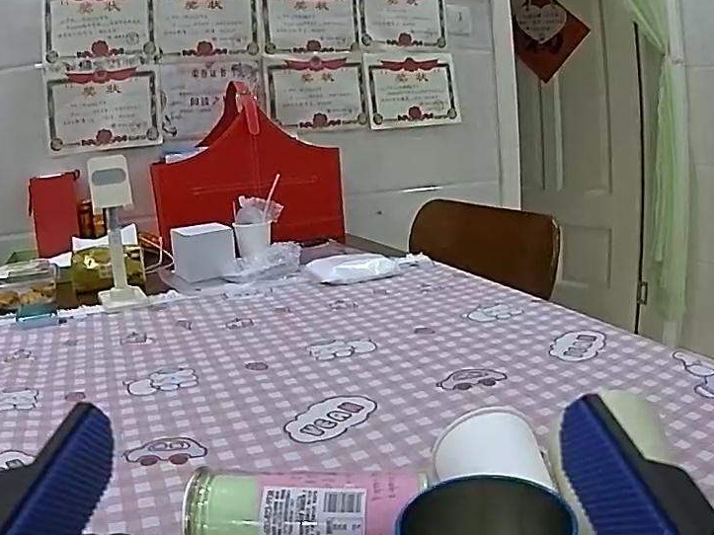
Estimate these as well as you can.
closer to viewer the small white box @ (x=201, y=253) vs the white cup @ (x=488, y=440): the white cup
